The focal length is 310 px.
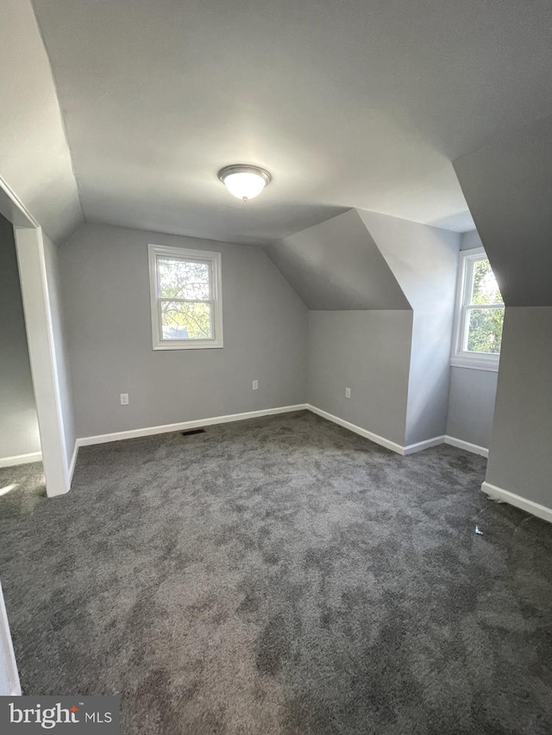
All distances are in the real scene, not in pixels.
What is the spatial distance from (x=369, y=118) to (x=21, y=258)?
7.39ft

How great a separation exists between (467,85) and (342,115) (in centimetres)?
47

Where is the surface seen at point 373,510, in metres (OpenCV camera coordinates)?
(0.70, 1.04, 2.24)

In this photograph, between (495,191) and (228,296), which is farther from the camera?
(228,296)

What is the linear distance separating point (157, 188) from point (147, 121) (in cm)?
81

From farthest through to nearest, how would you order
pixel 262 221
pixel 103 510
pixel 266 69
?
pixel 262 221
pixel 103 510
pixel 266 69

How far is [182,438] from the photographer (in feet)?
11.4

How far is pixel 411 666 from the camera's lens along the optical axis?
4.05 feet

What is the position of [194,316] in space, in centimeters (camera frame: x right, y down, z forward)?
(-98, -61, 371)

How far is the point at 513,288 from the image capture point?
6.98 ft

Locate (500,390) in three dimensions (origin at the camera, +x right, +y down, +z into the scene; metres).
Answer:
(1.72, 0.18, 2.37)

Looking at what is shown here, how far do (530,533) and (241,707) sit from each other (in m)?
1.99

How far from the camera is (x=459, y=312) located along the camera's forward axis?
323 centimetres

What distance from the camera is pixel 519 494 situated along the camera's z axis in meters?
2.29

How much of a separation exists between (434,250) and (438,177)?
46.8 inches

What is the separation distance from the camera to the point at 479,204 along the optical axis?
180 centimetres

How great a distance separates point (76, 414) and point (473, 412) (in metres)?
4.09

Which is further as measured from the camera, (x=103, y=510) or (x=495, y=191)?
(x=103, y=510)

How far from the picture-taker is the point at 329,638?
1.34 metres

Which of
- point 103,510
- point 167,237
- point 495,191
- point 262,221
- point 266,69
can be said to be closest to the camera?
point 266,69

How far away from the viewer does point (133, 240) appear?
3244 millimetres

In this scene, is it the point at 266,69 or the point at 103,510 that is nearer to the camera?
the point at 266,69

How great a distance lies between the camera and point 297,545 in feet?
6.17
